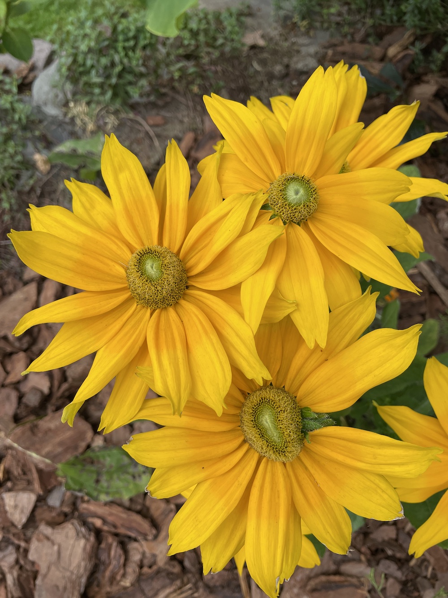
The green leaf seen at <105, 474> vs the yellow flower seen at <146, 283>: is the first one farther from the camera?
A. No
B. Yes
B
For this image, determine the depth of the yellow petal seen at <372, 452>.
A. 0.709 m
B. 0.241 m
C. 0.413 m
B
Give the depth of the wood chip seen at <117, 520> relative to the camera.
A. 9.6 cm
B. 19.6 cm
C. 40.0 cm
C
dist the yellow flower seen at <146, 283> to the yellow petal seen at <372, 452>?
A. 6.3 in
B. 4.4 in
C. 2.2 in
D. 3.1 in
B
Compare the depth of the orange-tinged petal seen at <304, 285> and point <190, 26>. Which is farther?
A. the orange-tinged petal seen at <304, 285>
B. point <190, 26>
B
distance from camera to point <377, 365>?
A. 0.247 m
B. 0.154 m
A
